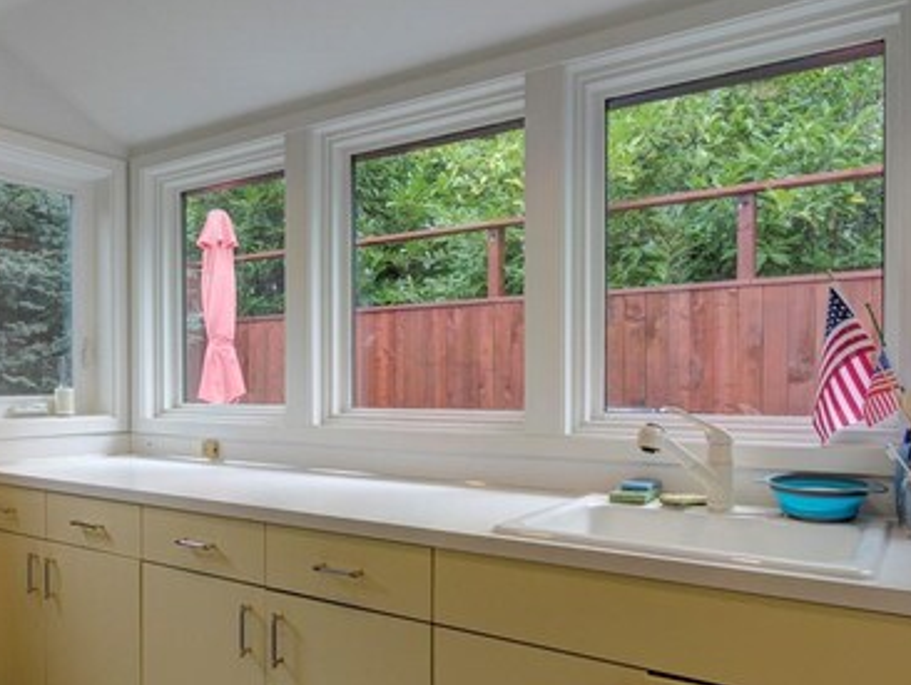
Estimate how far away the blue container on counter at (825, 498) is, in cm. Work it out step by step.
Edge pixels: (769, 490), (869, 495)
Actual size ≈ 21.7 cm
Size in pixels = √((869 - 769)² + (495 - 490)²) = 100 px
Focal length ≈ 760 px
Depth = focal length × actual size / size in pixels = 760 × 21.7 / 100 = 164.9 cm
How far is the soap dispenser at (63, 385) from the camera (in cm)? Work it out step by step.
Edge pixels: (63, 355), (63, 416)
Actual size ≈ 23.6 cm
Size in pixels = 416 - 355 = 61 px
Depth = focal length × actual size / size in pixels = 760 × 23.6 / 61 = 294.0 cm
